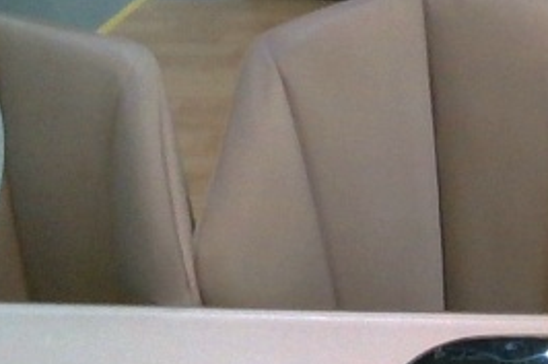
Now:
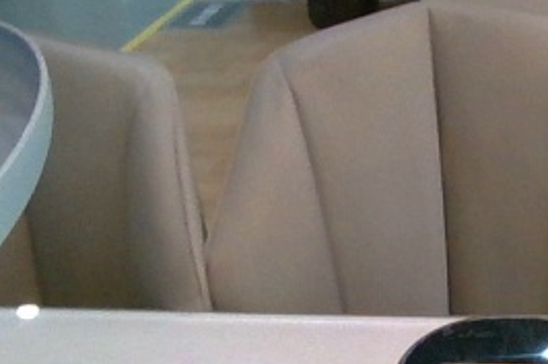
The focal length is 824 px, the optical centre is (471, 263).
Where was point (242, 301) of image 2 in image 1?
[232, 293]
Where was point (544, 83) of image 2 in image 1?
[542, 67]
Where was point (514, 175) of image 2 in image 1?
[510, 162]
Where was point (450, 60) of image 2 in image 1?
[445, 43]
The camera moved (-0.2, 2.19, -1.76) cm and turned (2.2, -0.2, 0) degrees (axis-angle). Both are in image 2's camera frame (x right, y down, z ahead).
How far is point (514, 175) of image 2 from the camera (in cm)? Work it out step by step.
Match in image 1: (510, 162)
Lens distortion: small
Without the rotation = (510, 162) rotated by (-2.2, 0.2, 0) degrees = (513, 194)
Shift in y = 194 - 175 = 19 px
Pixels from centre = 194 - 263 = -69 px
Depth = (focal length × move down - pixels from centre × move ahead) / shift = (824 × 2.19 - (-69) × (-1.76)) / 19 = (1804.56 - 121.44) / 19 = 1683.12 / 19 = 88.6 cm
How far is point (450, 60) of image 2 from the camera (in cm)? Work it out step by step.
Match in image 1: (445, 43)
Lens distortion: small
Without the rotation = (445, 43) rotated by (-2.2, 0.2, 0) degrees = (448, 77)
Shift in y = 77 - 60 = 17 px
Pixels from centre = 77 - 263 = -186 px
Depth = (focal length × move down - pixels from centre × move ahead) / shift = (824 × 2.19 - (-186) × (-1.76)) / 17 = (1804.56 - 327.36) / 17 = 1477.2 / 17 = 86.9 cm
